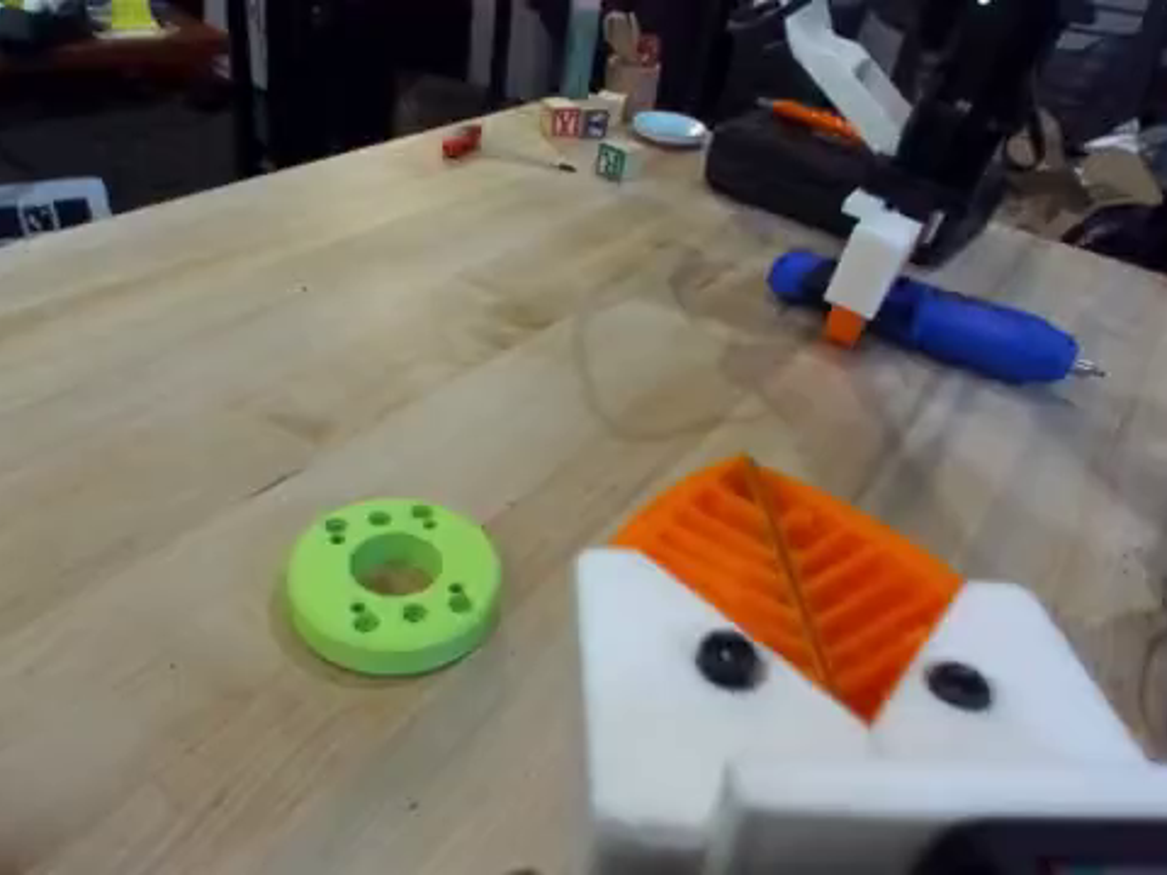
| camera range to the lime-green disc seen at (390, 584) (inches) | 15.0 |
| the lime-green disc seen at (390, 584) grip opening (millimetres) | 86 |
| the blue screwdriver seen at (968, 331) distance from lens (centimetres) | 58.8 |
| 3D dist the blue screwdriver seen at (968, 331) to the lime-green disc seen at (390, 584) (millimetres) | 429 |
